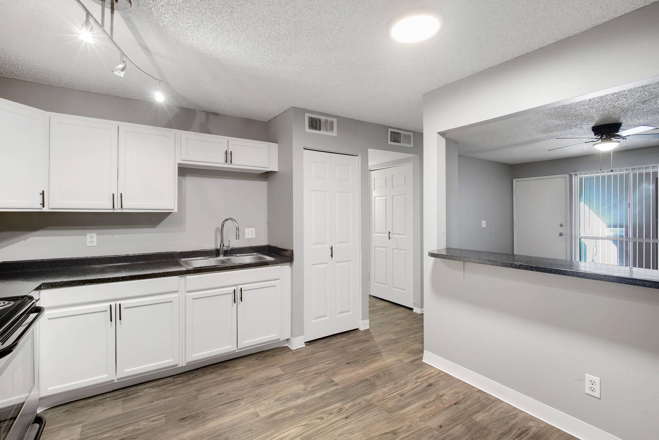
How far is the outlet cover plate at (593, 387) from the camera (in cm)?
180.7
